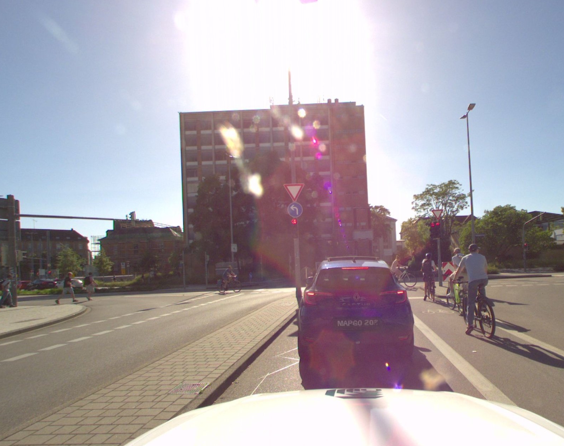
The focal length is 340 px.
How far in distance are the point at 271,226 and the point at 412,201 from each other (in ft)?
103

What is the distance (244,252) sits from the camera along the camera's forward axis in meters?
53.2

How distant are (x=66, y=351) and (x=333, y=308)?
18.6ft

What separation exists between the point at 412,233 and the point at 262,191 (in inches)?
1458

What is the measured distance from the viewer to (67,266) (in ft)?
229

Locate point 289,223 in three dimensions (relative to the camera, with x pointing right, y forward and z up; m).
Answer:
(1.49, 53.44, -0.16)

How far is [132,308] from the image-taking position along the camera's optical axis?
16.0m

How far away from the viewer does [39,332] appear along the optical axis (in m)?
10.7

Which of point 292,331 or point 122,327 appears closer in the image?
point 292,331

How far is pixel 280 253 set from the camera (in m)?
51.7

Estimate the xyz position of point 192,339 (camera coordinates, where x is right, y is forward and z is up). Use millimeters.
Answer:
(-1602, 6638, -2150)

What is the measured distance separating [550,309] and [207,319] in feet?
31.8

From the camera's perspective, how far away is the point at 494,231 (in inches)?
1473

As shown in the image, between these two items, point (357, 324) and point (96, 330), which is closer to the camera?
point (357, 324)

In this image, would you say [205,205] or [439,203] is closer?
[205,205]

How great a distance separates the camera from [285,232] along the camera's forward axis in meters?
54.4

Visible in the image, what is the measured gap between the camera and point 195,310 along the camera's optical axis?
12.8 metres

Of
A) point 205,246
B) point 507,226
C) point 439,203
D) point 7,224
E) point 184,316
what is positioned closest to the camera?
point 184,316

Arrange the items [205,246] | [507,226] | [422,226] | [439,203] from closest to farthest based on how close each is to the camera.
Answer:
[507,226] < [205,246] < [439,203] < [422,226]

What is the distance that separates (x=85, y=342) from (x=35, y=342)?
1596mm

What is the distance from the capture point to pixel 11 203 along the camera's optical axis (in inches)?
896

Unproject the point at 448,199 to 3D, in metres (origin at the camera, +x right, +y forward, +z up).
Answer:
(31.06, 59.95, 4.49)

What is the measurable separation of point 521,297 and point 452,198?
57.3 meters
